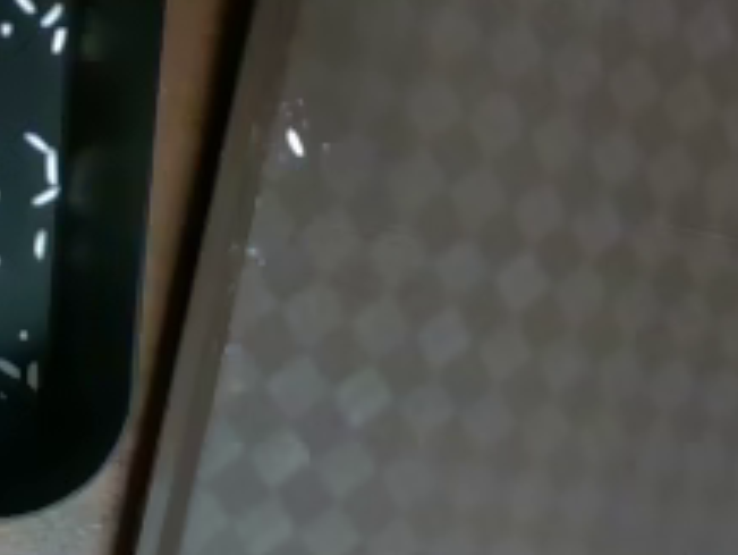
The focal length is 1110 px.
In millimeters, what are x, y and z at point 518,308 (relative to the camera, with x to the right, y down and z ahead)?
(36, 8, 281)

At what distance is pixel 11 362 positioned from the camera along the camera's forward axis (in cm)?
22.9

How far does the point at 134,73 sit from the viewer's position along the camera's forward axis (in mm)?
220

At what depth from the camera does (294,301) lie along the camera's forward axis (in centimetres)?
25.5

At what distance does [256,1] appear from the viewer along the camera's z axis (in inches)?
9.53

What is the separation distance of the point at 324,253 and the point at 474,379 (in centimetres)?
5.2

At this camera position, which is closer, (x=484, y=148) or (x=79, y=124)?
(x=79, y=124)

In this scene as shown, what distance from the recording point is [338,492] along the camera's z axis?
0.870ft

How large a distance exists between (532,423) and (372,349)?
5.0 cm

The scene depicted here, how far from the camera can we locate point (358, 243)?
261 mm

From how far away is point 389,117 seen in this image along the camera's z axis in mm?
261

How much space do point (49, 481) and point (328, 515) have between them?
0.267 ft

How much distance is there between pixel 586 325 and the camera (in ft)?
0.95

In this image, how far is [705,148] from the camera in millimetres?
299

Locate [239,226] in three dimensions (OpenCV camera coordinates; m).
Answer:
(-0.029, -0.011, 0.246)

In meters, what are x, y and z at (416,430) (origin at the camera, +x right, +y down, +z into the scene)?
(0.011, 0.038, 0.273)

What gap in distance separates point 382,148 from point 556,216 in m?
0.05

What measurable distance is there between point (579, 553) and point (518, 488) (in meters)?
0.03
